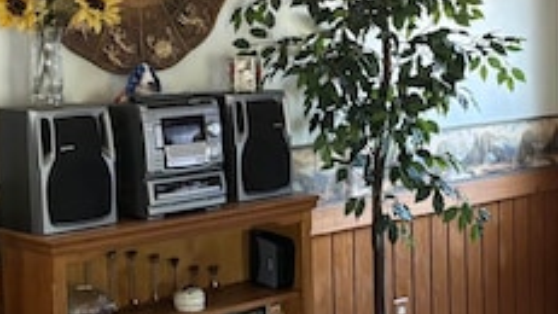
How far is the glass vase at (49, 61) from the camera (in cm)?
321.9
